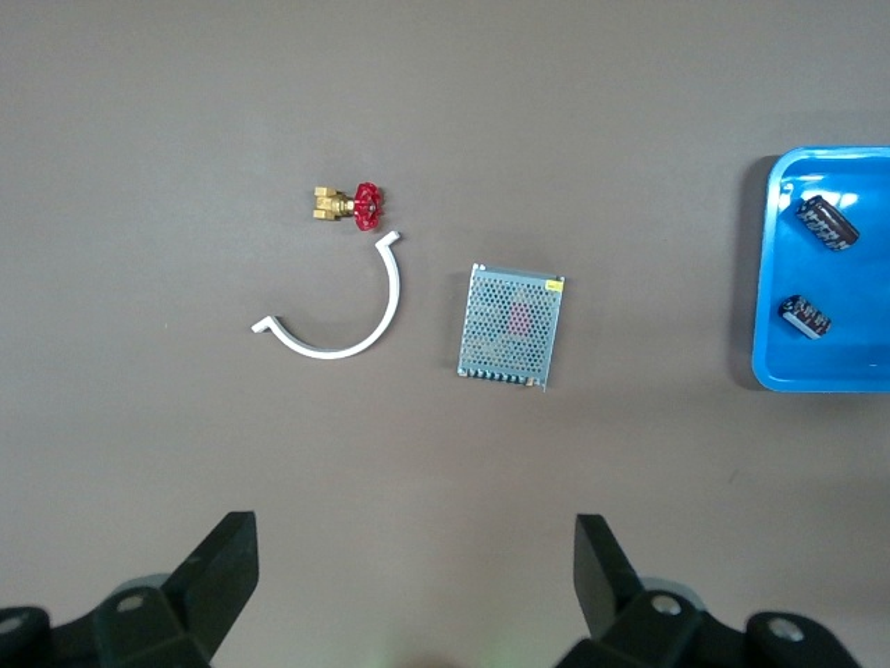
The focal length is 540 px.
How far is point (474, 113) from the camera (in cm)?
59.4
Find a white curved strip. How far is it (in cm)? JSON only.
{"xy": [270, 323], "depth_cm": 61.3}
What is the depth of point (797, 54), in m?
0.576
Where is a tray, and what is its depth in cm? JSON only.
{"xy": [844, 281], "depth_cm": 60.8}
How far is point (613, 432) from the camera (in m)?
0.644
